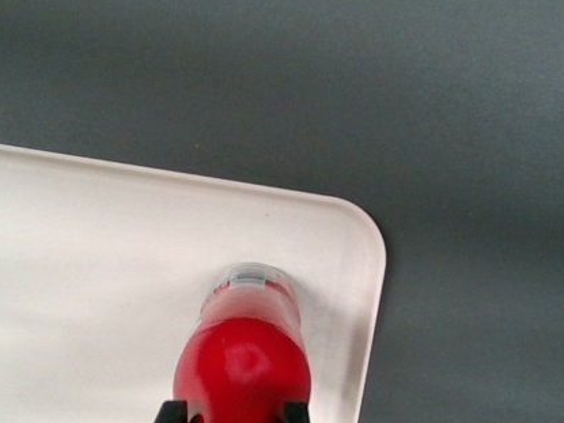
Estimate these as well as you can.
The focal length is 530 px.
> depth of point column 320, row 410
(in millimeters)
Depth: 303 mm.
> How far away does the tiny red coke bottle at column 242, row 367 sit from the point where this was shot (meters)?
0.158 m.
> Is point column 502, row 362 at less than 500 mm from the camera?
Yep
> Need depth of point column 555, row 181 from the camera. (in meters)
Approximately 0.310 m.
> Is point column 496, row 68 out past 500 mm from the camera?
Nope
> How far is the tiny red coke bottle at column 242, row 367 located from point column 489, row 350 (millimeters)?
204 mm or so.
